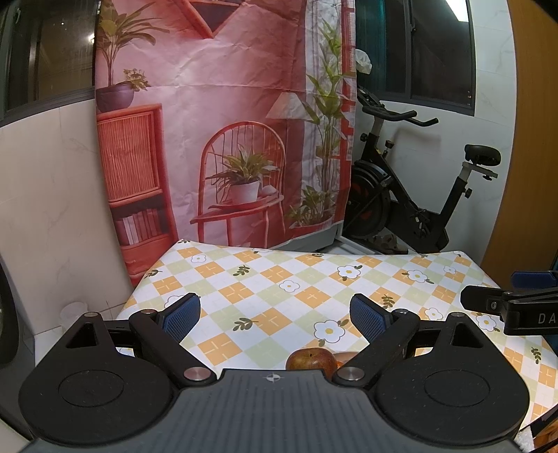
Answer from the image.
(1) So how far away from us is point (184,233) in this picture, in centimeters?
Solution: 93.9 cm.
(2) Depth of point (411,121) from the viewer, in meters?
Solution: 1.322 m, roughly.
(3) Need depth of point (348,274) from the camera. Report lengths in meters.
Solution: Looks like 0.604 m.
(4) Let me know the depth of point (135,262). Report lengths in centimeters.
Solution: 84.1 cm from the camera.
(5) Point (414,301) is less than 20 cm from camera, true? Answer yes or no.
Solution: No.
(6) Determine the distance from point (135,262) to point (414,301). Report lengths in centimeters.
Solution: ~87.7 cm
